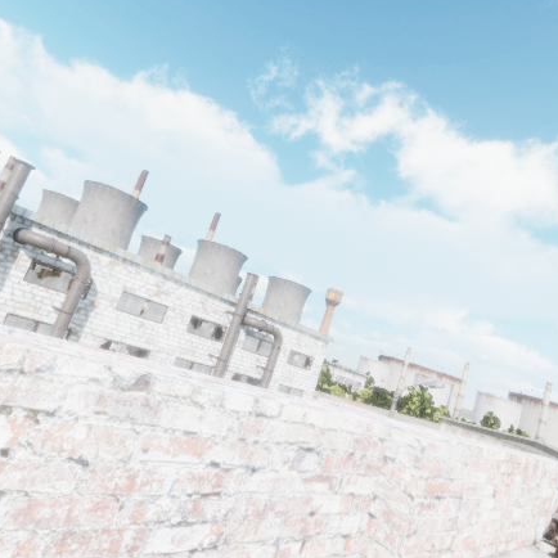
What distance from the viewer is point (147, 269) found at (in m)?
21.8

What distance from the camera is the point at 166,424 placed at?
1298 mm

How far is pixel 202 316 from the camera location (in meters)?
24.6

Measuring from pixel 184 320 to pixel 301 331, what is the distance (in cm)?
1008

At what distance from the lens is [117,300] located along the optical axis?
20912 millimetres

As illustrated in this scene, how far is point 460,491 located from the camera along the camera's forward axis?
2.44m

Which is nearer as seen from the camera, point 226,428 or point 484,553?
point 226,428

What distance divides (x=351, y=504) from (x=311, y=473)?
397mm

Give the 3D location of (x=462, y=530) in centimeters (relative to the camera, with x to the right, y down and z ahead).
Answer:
(126, 174, 304)

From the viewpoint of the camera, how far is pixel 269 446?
1.63 meters

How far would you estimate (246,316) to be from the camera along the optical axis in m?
26.4

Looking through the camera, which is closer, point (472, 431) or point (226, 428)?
point (226, 428)

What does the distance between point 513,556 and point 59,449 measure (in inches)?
163

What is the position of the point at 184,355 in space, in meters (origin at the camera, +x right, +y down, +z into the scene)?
(-5.56, 4.41, 24.07)

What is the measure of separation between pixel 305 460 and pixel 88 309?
20506 millimetres

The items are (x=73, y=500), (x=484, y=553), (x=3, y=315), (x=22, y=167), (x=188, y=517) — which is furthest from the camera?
(x=3, y=315)

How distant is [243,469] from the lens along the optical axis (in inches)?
60.9

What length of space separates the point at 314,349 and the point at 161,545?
3115 centimetres

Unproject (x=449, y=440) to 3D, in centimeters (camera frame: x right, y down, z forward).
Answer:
(108, 103, 276)

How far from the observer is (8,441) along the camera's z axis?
999mm

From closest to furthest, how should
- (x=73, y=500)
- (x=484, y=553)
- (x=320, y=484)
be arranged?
(x=73, y=500) < (x=320, y=484) < (x=484, y=553)

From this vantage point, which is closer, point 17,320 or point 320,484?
point 320,484

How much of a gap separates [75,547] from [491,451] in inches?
123
